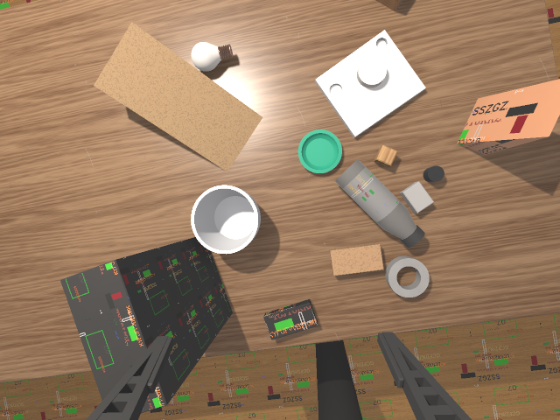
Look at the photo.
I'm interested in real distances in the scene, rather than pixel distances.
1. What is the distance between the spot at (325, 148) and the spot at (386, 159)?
0.09 metres
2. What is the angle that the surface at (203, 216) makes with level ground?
83 deg
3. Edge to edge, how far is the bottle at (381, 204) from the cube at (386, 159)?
0.02 metres
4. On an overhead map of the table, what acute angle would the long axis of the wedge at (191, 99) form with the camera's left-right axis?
34 deg
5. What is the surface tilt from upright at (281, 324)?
90 deg
